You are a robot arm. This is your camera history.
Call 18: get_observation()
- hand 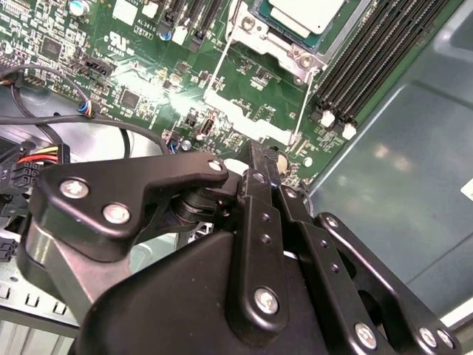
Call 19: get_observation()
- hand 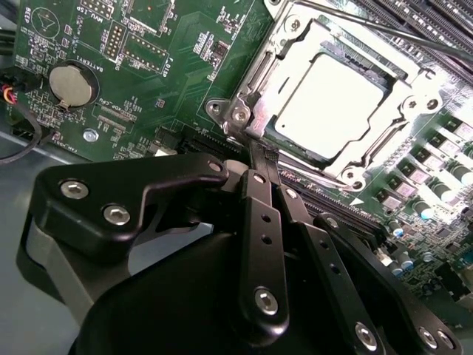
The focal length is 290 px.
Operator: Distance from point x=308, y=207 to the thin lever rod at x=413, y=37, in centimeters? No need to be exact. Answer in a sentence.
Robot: Measured point to point, the thin lever rod at x=413, y=37 and point x=308, y=207 are 10 cm apart.
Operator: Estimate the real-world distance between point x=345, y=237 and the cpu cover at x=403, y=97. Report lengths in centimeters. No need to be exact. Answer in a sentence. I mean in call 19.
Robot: The distance of point x=345, y=237 from the cpu cover at x=403, y=97 is about 8 cm.
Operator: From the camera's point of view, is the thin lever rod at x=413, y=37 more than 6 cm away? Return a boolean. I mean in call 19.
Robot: True
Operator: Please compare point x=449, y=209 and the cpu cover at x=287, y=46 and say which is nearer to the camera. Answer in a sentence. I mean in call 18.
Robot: Checking point x=449, y=209 against the cpu cover at x=287, y=46, the one with less depth is point x=449, y=209.
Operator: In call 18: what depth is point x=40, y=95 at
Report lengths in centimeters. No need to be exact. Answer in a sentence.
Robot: From where the picture was taken, point x=40, y=95 is about 22 cm away.
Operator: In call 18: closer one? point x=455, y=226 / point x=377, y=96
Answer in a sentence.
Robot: Comparing how far point x=455, y=226 and point x=377, y=96 are from the camera, the nearer is point x=455, y=226.
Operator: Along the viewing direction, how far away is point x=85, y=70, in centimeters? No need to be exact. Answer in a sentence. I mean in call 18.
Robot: Seen from the camera, point x=85, y=70 lies at a depth of 20 cm.
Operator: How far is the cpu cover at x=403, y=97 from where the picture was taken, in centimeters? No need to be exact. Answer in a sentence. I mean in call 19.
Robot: The range from the camera to the cpu cover at x=403, y=97 is 14 cm.
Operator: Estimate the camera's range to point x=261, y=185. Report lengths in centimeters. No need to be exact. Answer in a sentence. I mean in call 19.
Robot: Point x=261, y=185 sits 12 cm from the camera.
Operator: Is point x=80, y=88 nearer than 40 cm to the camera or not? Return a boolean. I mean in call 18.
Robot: True
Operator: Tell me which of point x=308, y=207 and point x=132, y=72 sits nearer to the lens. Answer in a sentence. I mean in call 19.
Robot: Checking point x=308, y=207 against point x=132, y=72, the one with less depth is point x=132, y=72.
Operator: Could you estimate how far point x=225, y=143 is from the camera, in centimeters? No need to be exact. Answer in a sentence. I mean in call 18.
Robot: Along the camera's viewing axis, point x=225, y=143 is 23 cm out.
